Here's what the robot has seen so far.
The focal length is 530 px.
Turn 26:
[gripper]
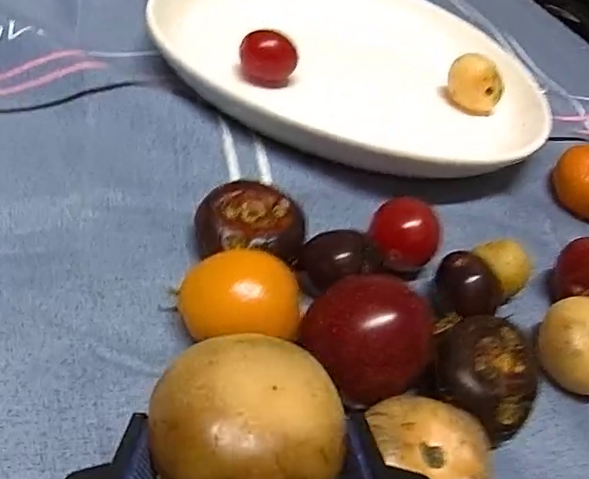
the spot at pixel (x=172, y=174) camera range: 229 millimeters
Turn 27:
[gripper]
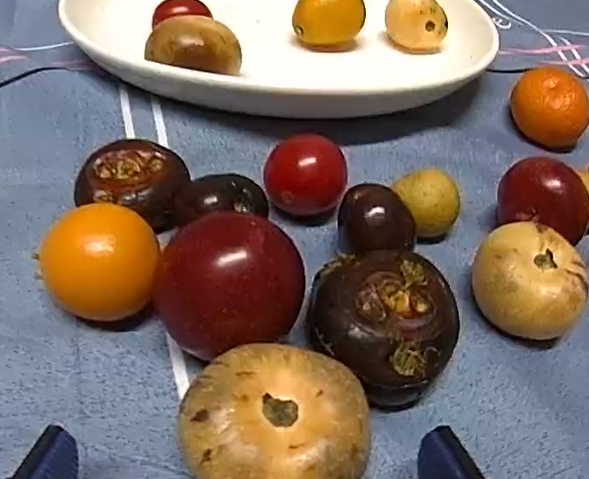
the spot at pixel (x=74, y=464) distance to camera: 106 millimeters
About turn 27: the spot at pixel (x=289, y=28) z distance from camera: 310 millimeters
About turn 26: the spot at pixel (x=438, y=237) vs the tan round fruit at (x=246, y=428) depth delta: 114 millimeters
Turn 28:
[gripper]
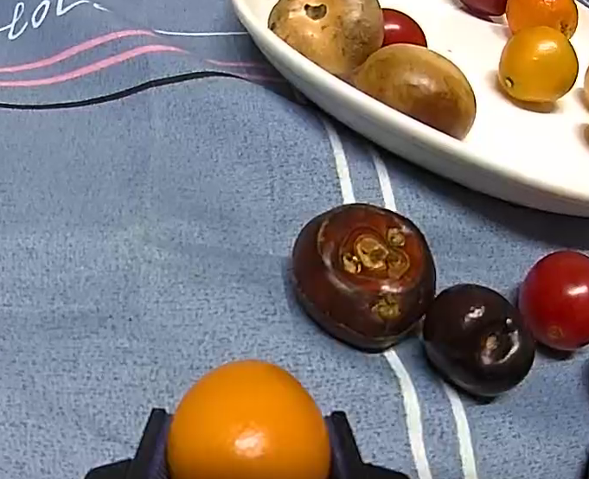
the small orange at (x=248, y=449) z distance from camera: 91 millimeters
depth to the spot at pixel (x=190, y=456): 92 millimeters
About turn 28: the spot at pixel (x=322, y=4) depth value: 192 millimeters
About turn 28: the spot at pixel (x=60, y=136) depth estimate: 181 millimeters
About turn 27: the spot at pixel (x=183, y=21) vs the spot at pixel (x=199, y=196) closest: The spot at pixel (x=199, y=196)
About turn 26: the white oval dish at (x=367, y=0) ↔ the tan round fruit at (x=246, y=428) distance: 380 millimeters
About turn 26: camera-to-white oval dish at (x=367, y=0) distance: 394 millimeters
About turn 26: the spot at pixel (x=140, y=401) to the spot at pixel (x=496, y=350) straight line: 117 millimeters
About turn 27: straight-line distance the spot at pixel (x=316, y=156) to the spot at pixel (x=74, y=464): 128 millimeters
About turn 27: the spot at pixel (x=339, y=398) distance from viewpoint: 118 millimeters
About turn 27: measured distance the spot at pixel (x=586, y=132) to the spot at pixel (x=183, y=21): 231 millimeters
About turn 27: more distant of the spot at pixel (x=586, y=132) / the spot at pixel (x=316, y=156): The spot at pixel (x=586, y=132)
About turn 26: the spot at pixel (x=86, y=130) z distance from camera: 237 millimeters
